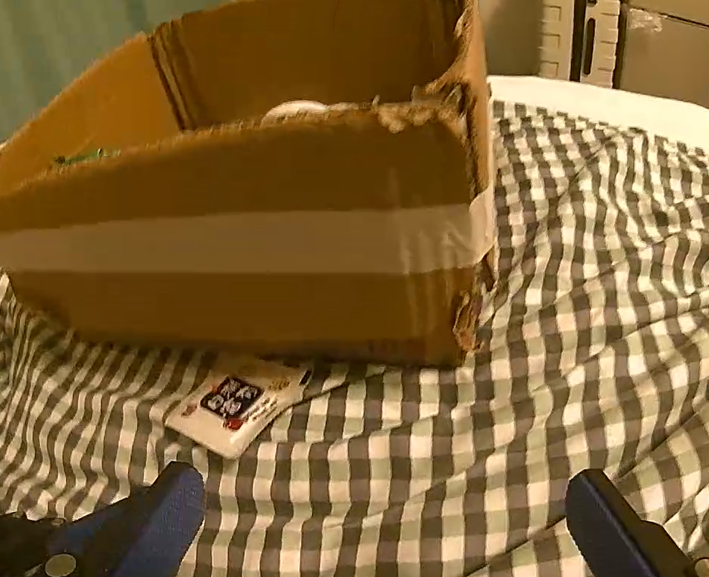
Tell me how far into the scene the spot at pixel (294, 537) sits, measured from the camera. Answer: Roughly 190 mm.
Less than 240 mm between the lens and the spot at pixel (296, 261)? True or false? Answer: True.
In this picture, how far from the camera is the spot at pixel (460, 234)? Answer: Roughly 162 mm.
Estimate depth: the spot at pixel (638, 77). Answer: Roughly 1288 mm.
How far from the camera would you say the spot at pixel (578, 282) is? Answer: Roughly 243 mm.
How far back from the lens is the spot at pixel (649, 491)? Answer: Roughly 145 mm.
